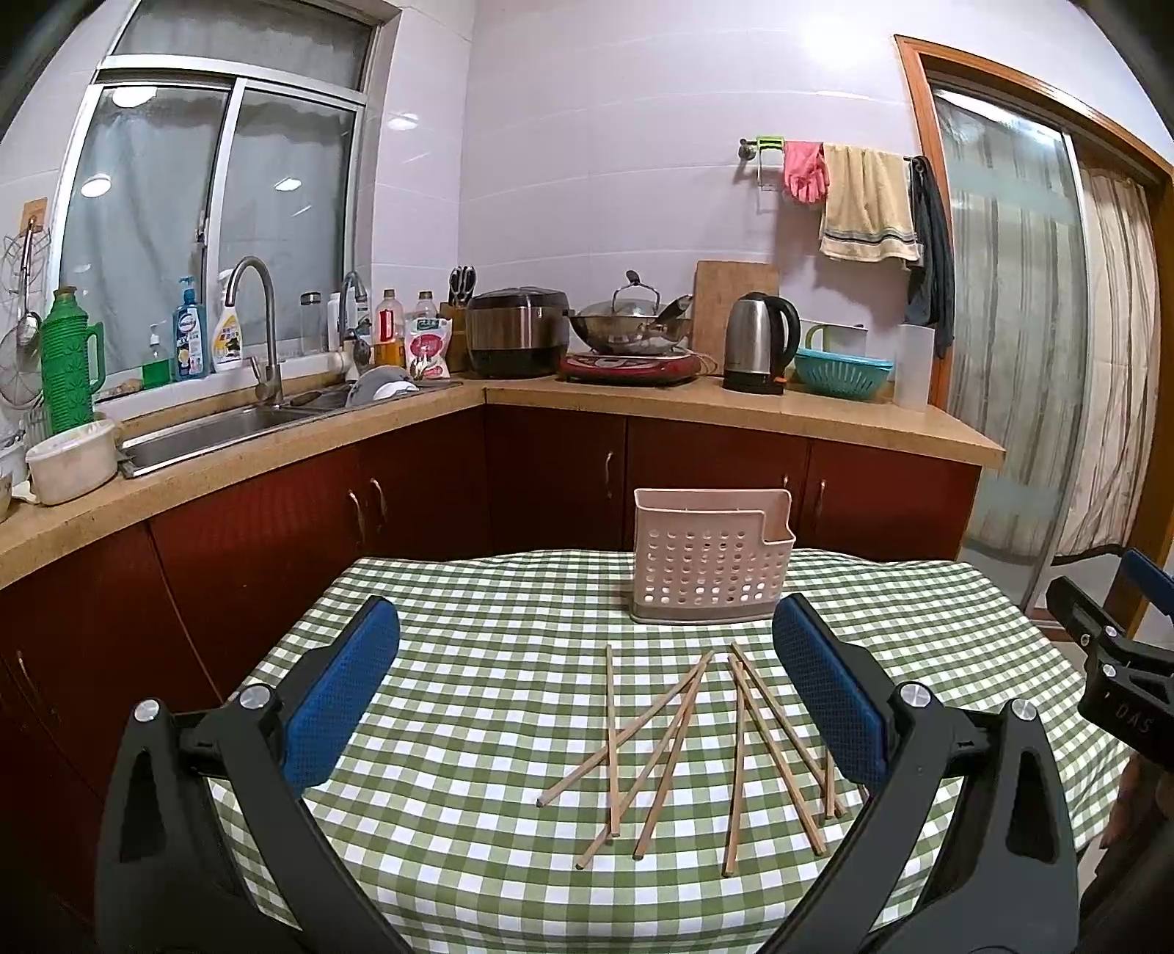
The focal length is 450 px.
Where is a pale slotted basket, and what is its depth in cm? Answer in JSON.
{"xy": [711, 551], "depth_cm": 47.2}
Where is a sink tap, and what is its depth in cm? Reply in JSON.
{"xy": [266, 392], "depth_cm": 88.7}
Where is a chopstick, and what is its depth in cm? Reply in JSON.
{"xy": [805, 753], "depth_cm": 30.1}
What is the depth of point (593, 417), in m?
0.95
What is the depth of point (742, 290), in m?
1.21
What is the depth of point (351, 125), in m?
1.15
